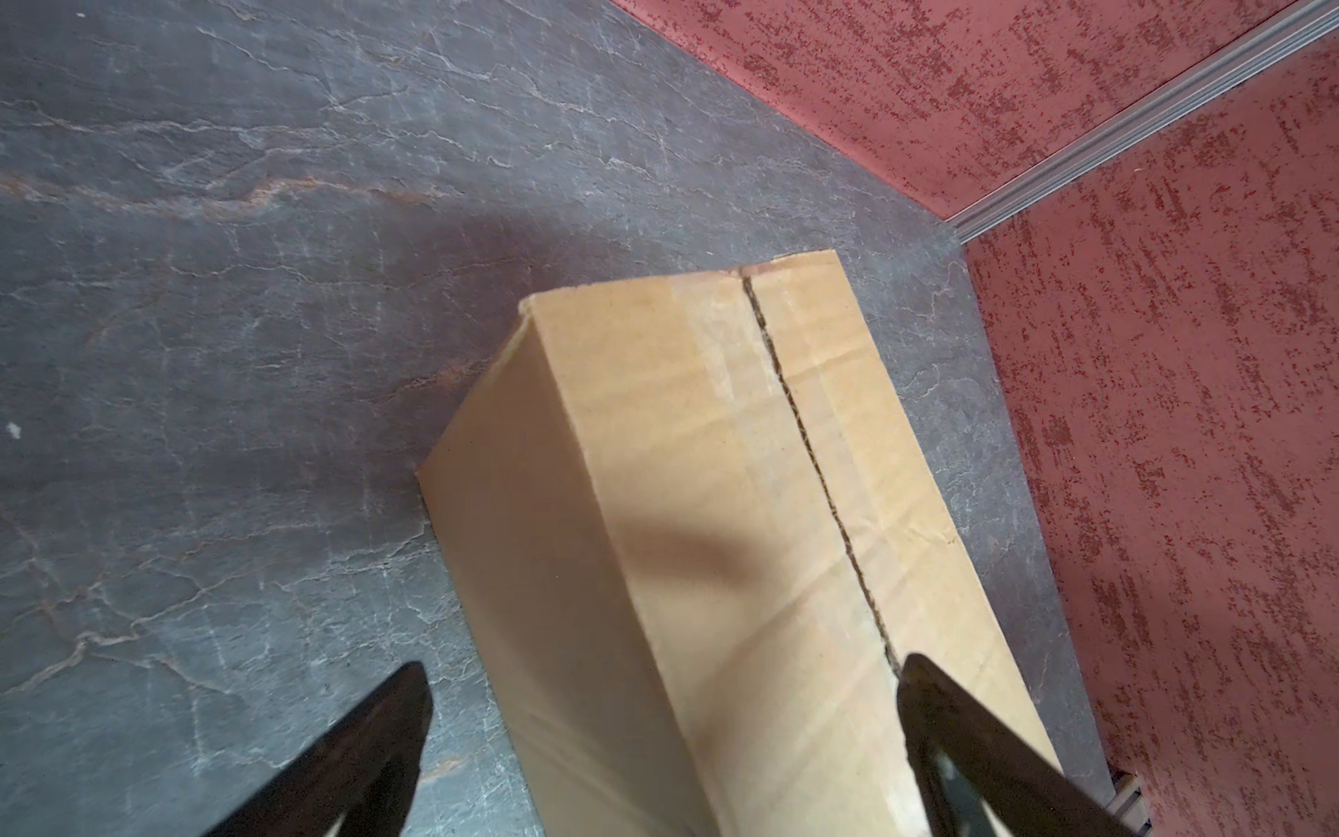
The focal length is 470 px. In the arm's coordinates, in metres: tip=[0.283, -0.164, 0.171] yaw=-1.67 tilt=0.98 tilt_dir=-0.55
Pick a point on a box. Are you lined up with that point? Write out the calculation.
Box: pixel (704, 550)
Going straight down, the gripper lands at: (636, 683)
Offset right in the picture ≈ 0.011 m
Offset up in the picture ≈ 0.025 m
Picture right, in the arm's axes = (cos(yaw), sin(yaw)) = (cos(-1.67), sin(-1.67)) = (-0.099, -0.995)
Picture up, in the arm's axes = (-sin(yaw), cos(yaw)) = (0.995, -0.099)
Move = offset right · picture right + offset up · picture up = 0.011 · (-0.099, -0.995) + 0.025 · (0.995, -0.099) = (0.024, -0.013) m
Target = tip + move = (0.283, -0.164) + (0.024, -0.013) = (0.307, -0.177) m
Length of the move = √(0.024² + (-0.013)²) = 0.027 m
Lined up (within 0.02 m)? 0.027 ≥ 0.02, so no
